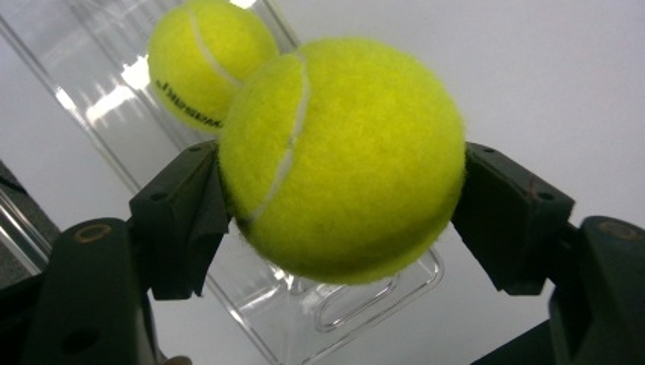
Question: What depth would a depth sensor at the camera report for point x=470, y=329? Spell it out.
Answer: Twenty-six centimetres.

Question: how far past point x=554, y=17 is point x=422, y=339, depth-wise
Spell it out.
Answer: Four centimetres.

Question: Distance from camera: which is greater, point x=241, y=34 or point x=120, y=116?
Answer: Point x=120, y=116.

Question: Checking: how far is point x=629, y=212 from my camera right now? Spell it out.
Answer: Twenty-four centimetres.

